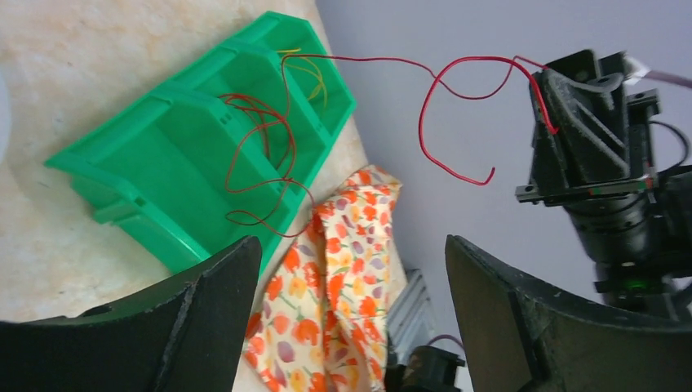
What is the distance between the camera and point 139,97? 35.2 cm
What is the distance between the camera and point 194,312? 8.6 cm
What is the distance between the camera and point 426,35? 66.7 cm
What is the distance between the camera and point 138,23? 36.7 cm
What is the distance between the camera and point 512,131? 64.9 cm
